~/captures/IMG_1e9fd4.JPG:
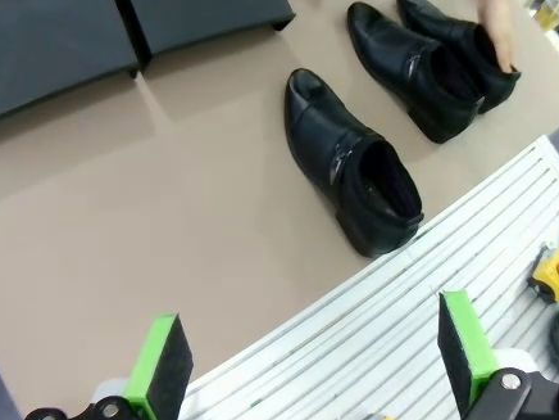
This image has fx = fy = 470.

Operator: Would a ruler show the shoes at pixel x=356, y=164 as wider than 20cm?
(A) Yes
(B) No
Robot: B
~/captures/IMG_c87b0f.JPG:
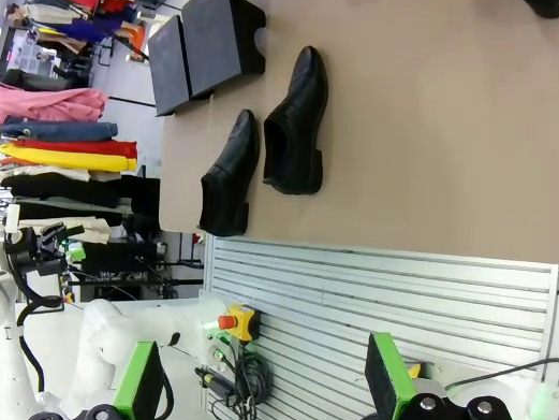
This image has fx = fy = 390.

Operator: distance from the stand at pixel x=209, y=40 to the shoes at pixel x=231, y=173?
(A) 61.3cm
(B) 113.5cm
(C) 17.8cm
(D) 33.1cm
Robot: D
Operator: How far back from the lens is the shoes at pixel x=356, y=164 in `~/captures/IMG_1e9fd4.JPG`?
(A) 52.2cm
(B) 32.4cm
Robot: A
